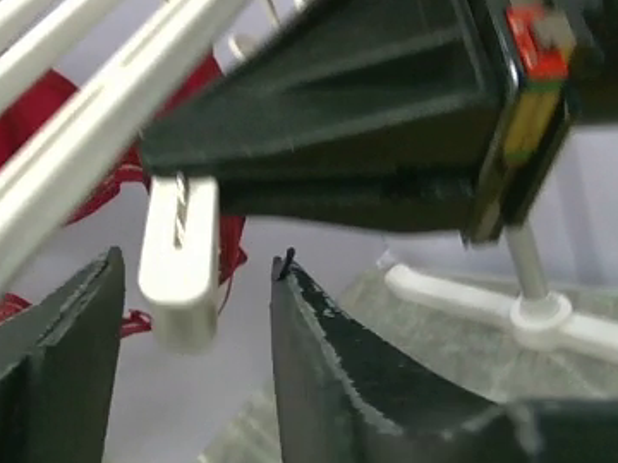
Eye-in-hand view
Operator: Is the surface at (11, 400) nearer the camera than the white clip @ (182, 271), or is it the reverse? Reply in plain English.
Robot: That's the surface at (11, 400).
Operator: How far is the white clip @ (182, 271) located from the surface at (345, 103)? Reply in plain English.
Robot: Somewhere around 5.5 cm.
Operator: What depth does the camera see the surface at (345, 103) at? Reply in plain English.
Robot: That's 15.8 cm.
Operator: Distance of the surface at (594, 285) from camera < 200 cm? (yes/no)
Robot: Yes.
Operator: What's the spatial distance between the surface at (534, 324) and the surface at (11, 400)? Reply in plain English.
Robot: It comes to 64.6 cm.
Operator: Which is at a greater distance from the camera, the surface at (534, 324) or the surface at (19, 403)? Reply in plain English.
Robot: That's the surface at (534, 324).
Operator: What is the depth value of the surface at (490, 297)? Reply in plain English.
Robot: Its depth is about 72.6 cm.
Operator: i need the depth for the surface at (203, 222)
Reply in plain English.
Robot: I'd say 14.5 cm.
